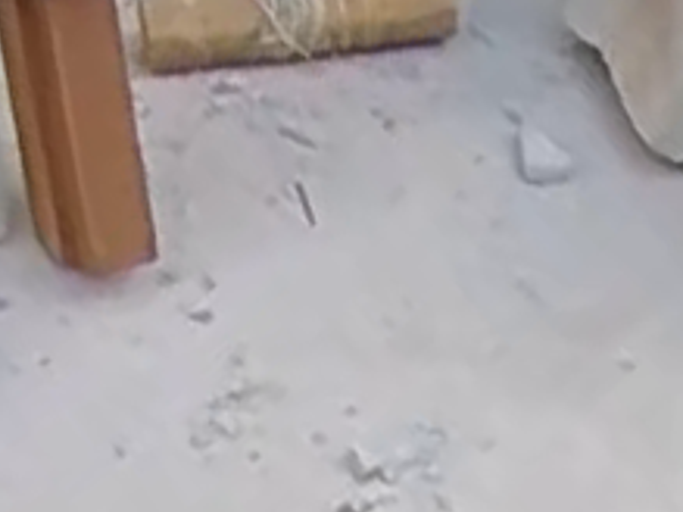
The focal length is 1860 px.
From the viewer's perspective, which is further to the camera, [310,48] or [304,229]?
[310,48]

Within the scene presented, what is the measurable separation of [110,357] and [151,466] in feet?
0.336

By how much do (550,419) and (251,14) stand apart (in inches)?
18.62

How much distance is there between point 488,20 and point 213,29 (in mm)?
225

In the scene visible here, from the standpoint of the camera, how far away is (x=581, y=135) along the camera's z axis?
132.9 cm

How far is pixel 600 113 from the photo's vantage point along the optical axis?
4.400 feet

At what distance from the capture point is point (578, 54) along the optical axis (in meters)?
1.406

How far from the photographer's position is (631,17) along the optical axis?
1.355 metres

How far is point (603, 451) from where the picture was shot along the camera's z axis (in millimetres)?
1062

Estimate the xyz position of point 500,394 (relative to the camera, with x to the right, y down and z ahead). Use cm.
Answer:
(9.5, 8.3, 110.5)

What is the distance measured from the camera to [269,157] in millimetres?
1330

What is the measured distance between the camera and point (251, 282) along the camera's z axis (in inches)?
46.49

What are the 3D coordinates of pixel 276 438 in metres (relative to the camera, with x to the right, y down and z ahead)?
(-0.037, 0.104, 1.058)

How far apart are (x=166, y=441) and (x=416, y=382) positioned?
0.503 ft

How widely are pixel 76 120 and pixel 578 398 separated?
0.351 metres

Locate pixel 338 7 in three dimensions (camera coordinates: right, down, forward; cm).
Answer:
(-0.2, -18.8, 141.1)

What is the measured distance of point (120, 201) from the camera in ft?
3.888

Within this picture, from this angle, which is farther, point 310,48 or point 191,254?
point 310,48

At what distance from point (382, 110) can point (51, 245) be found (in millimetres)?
283

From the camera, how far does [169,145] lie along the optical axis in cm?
133.9
